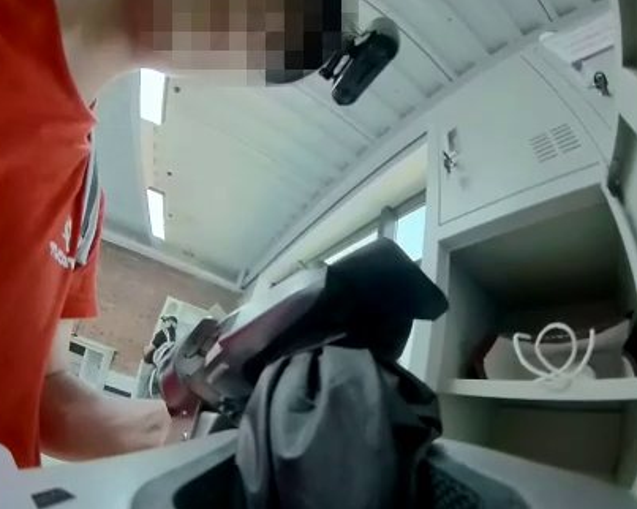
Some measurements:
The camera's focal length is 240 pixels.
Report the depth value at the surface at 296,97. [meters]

1.69

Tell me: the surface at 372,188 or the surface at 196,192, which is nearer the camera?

surface at 372,188

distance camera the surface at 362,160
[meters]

1.86

